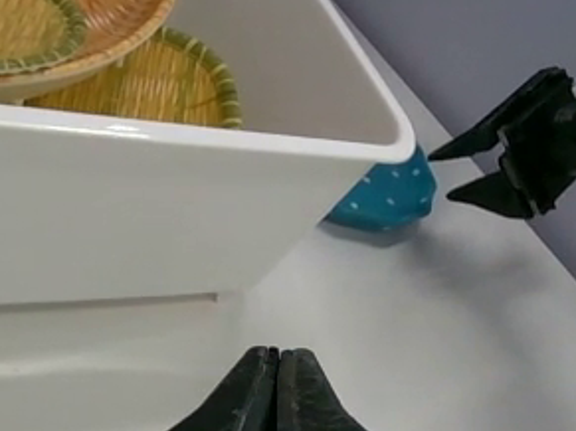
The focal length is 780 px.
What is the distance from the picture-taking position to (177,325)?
48.6cm

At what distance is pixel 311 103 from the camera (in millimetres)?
509

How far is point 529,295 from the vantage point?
728 mm

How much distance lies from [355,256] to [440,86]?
347mm

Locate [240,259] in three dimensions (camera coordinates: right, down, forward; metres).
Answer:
(-0.028, 0.027, 0.467)

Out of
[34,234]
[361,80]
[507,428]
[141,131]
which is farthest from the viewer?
[507,428]

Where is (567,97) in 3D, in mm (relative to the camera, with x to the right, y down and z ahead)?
(219, -92, 609)

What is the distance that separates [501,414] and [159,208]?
343 millimetres

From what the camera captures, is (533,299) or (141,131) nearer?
(141,131)

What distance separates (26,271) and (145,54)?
0.188m

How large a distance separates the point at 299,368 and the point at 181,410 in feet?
1.098

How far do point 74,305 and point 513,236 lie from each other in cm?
49.3

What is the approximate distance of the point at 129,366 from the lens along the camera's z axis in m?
0.446

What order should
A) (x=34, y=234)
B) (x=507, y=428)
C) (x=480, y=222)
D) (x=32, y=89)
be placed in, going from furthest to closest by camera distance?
(x=480, y=222)
(x=507, y=428)
(x=32, y=89)
(x=34, y=234)

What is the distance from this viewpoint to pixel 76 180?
33.8 centimetres

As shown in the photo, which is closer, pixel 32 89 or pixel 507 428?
pixel 32 89

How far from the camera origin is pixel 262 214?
42.5 cm

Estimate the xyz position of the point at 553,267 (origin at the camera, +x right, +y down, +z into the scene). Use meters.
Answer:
(0.274, 0.055, 0.791)

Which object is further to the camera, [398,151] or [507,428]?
[507,428]

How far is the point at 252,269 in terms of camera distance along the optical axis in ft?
1.593

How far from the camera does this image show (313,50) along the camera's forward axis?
513mm

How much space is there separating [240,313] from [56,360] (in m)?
0.137

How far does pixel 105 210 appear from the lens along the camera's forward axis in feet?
1.203
